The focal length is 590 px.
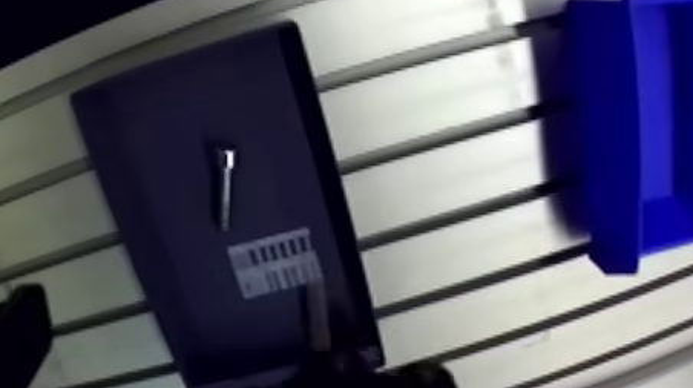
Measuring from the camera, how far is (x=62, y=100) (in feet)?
1.018

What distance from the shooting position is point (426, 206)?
0.353 metres

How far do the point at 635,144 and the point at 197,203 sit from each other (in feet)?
0.802

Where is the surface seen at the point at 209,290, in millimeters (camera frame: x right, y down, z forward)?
(-84, 59, 350)

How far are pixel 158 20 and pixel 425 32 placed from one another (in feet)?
0.484

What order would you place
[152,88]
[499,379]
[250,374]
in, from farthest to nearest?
1. [499,379]
2. [250,374]
3. [152,88]

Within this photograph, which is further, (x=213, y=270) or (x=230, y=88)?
(x=213, y=270)

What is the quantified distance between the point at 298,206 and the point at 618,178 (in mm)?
185

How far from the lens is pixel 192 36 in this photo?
0.312m

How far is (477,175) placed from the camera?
35.0 cm

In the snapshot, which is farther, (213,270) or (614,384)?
(614,384)

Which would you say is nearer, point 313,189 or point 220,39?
point 220,39

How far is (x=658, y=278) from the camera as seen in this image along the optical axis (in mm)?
390

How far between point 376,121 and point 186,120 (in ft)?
0.350

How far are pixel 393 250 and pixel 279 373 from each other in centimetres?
10.3

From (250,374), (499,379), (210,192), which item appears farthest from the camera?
(499,379)

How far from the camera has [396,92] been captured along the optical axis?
32.9cm

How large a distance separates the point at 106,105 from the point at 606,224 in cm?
29.8

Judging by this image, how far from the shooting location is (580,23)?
308mm

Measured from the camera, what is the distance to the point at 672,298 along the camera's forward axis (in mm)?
397

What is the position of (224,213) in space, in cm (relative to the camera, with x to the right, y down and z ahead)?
(-6.8, 1.1, 32.6)

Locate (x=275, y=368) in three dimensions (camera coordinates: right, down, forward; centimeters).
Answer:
(-4.4, 11.0, 35.7)

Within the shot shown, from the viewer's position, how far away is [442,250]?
36.5cm
